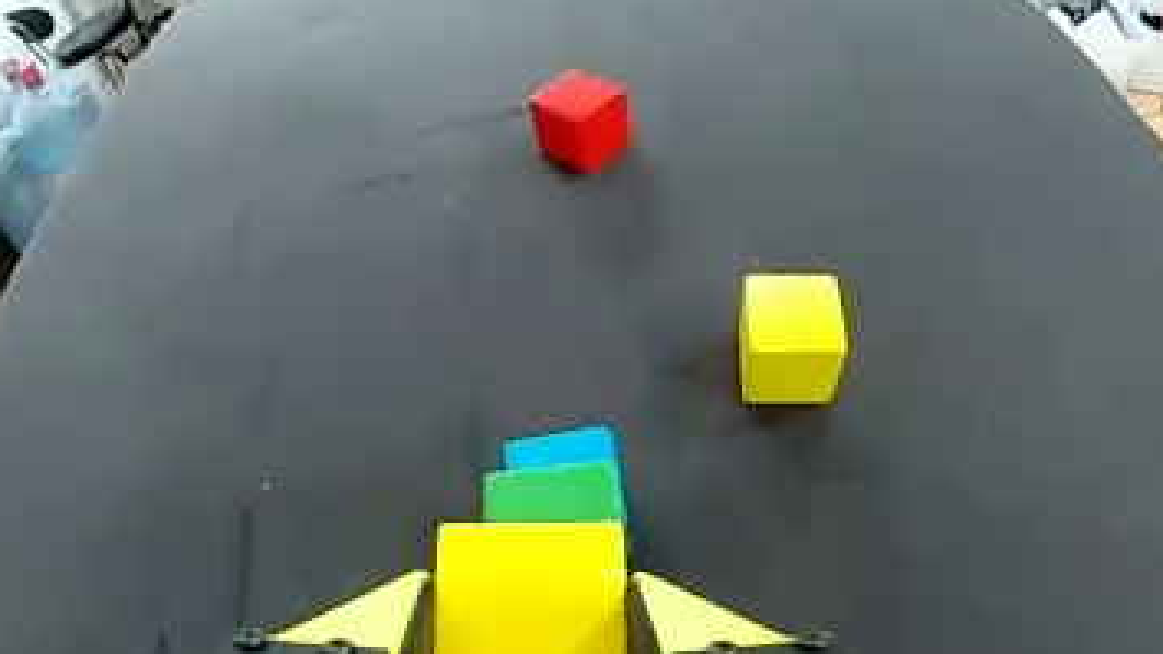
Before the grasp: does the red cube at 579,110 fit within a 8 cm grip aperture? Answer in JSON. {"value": true}
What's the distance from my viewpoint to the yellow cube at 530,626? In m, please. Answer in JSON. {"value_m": 0.101}
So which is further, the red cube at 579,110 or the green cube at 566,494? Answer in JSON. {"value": "red cube"}
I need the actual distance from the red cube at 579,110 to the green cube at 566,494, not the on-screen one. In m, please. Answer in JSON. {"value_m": 0.183}
